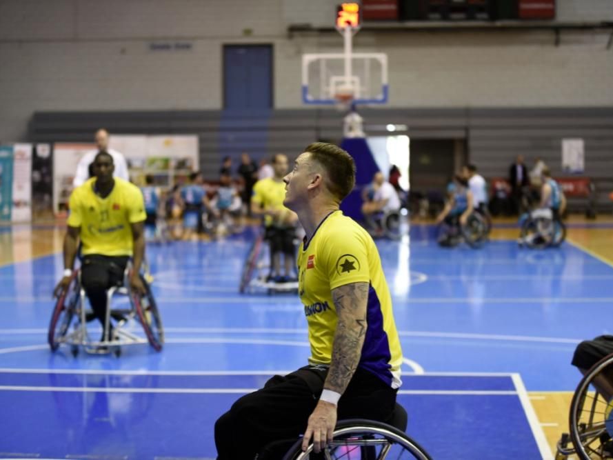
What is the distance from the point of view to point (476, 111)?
23954 mm

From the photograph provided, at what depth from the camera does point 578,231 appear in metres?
18.7

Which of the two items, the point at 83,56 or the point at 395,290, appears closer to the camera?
the point at 395,290

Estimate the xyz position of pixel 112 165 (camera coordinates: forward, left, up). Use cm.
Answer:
(681, 143, 47)

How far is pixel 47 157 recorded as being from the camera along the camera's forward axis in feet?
74.1

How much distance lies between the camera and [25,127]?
2471cm

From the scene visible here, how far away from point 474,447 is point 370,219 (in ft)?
41.8

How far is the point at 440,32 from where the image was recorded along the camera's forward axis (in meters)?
24.0

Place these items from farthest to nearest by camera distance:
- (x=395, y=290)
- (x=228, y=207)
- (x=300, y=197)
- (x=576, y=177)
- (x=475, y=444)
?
(x=576, y=177), (x=228, y=207), (x=395, y=290), (x=475, y=444), (x=300, y=197)

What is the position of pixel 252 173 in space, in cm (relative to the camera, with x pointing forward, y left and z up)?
(2287, 135, 140)

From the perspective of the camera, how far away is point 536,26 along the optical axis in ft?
77.7

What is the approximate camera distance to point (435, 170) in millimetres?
25667

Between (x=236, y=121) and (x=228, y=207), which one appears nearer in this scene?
(x=228, y=207)

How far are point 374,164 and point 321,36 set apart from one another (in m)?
11.4

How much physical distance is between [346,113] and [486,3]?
14.3 ft

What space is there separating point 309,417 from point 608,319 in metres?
6.13

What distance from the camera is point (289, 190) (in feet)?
9.98

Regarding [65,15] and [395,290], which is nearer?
[395,290]

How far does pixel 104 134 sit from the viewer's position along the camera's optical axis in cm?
882

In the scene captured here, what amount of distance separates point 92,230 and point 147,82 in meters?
18.2

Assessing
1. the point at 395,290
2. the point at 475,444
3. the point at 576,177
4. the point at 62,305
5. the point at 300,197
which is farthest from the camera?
the point at 576,177

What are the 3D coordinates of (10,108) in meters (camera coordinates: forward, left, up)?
(24.68, 7.94, 3.26)

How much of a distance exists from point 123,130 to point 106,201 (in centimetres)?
1794
